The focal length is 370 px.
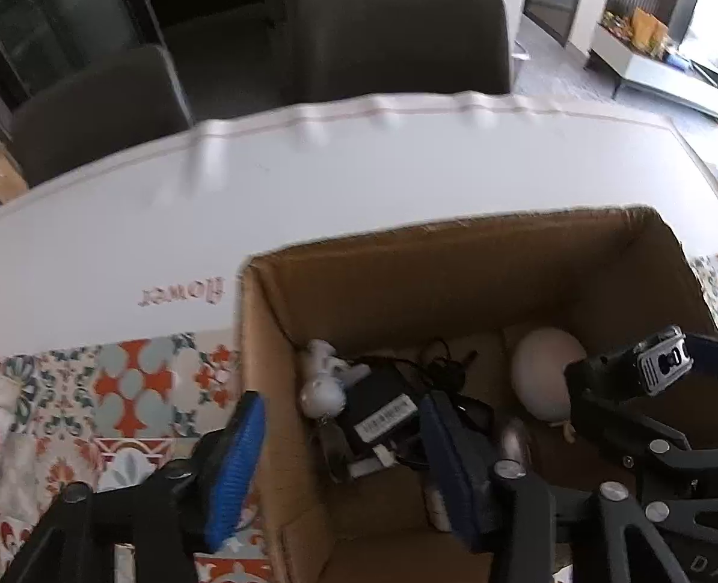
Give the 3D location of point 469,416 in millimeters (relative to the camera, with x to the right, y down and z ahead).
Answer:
(77, 85, 236)

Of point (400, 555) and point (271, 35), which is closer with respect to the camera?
point (400, 555)

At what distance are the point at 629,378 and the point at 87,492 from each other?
17.6 centimetres

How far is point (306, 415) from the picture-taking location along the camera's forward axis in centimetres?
20.8

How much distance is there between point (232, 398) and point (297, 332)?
104 mm

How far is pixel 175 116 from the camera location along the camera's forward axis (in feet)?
1.463

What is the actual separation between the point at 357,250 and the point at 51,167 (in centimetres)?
63.2

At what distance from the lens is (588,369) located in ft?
0.407

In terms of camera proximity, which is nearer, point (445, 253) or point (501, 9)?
point (445, 253)

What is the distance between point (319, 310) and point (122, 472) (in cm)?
23.5

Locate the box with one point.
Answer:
[281, 439]

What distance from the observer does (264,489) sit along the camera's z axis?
112 mm

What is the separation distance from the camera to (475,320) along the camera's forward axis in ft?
0.830

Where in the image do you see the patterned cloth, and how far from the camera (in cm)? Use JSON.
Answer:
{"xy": [149, 397], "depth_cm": 27.5}

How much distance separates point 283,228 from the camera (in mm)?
349

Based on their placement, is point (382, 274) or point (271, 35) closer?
point (382, 274)

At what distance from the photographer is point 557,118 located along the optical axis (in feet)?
1.424

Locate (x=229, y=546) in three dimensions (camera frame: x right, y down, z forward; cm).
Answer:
(-9.7, 19.3, 22.0)

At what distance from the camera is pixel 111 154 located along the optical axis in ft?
1.507
